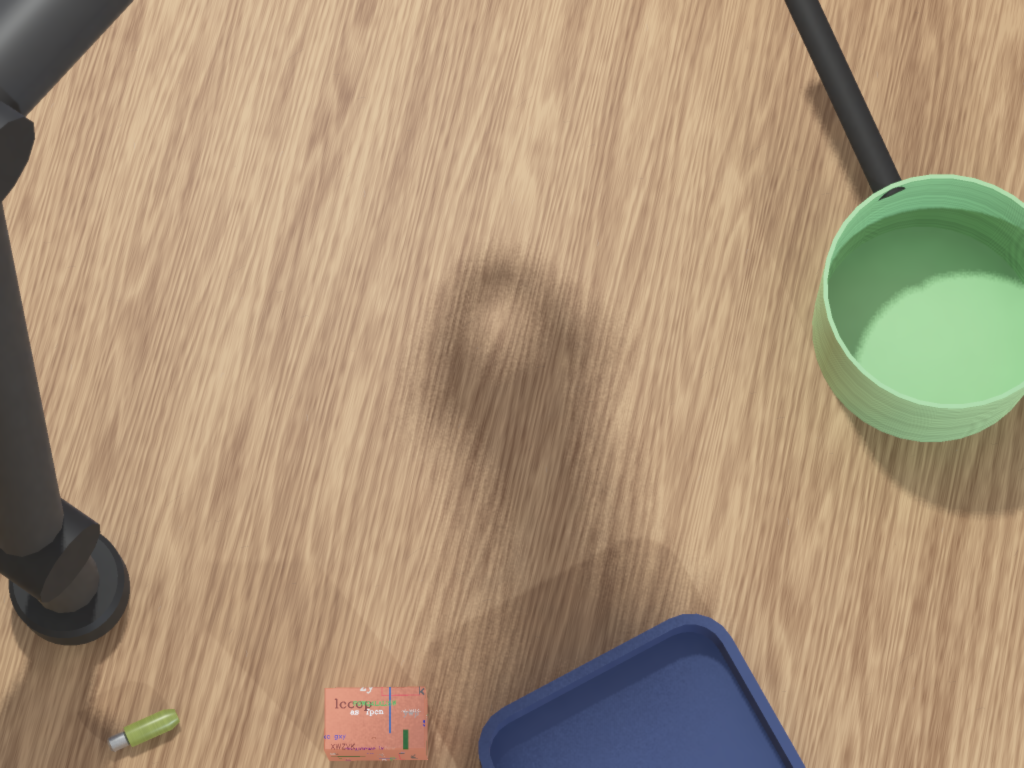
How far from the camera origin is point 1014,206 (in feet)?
5.90

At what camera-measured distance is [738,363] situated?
1.86 metres

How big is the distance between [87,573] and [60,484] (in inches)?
4.69

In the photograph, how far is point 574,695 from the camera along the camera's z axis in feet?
5.86

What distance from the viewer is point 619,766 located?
1773 millimetres

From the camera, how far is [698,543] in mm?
1821

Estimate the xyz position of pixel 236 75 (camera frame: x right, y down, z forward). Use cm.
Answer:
(-20.5, -23.0, 192.5)

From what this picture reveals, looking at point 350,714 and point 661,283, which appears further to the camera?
point 661,283

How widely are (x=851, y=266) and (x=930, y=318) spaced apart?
68 millimetres

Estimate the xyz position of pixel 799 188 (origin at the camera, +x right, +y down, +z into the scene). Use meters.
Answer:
(0.211, -0.143, 1.897)

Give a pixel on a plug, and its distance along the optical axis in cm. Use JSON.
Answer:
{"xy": [144, 729], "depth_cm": 177.0}

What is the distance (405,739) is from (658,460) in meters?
0.28

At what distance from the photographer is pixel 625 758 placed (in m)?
1.77

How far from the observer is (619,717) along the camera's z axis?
178.3cm

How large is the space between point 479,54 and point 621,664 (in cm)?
47.2

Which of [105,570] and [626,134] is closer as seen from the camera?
[105,570]

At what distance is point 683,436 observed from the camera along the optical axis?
6.048 ft
